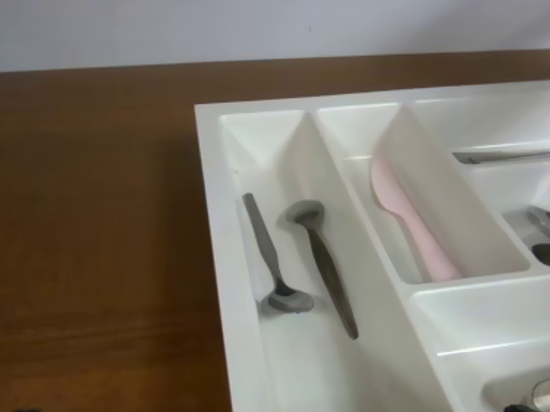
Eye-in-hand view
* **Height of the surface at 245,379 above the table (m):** 0.049
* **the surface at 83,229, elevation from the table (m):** 0.000
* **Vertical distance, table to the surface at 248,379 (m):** 0.049
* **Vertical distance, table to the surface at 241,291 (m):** 0.048
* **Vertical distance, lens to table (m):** 0.230
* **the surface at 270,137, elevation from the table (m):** 0.026
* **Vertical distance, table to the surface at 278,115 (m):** 0.043
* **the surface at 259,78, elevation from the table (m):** 0.000
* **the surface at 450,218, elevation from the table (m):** 0.019
